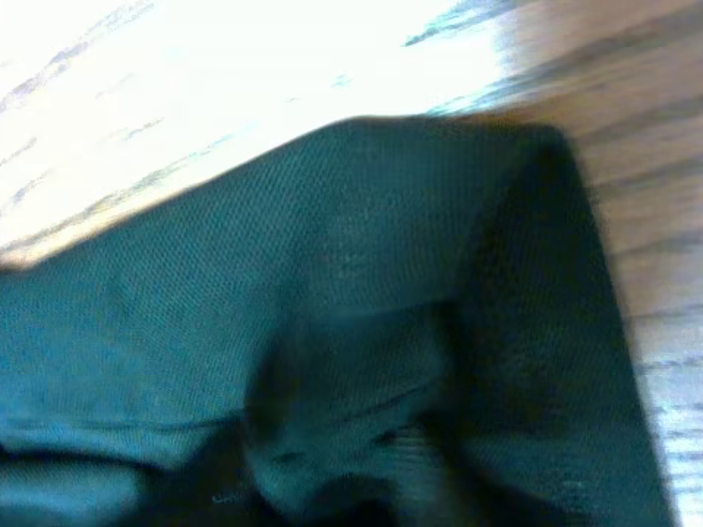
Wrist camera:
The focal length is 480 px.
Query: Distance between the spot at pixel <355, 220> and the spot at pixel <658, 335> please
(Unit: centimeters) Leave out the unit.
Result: 5.3
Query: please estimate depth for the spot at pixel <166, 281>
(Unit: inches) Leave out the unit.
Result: 3.7
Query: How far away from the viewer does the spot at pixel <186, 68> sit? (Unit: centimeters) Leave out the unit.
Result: 8.1
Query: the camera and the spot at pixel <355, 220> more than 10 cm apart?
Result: No.
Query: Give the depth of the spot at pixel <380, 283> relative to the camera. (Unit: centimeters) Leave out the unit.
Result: 8.3
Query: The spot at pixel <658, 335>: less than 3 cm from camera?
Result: No.
